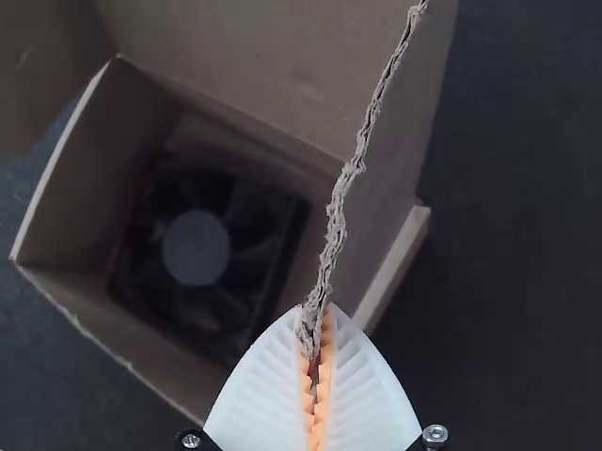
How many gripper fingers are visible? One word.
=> Two
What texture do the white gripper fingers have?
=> Ribbed, with parallel ridges
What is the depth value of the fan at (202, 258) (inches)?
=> The fan at (202, 258) sits 11.1 inches from the camera.
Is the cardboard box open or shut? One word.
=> Open
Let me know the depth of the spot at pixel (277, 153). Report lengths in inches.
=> In this image, the depth of the spot at pixel (277, 153) is roughly 11.7 inches.
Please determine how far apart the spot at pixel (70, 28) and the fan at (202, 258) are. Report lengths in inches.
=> Going straight from the spot at pixel (70, 28) to the fan at (202, 258) covers 5.8 inches.
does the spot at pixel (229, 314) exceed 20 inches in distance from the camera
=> No
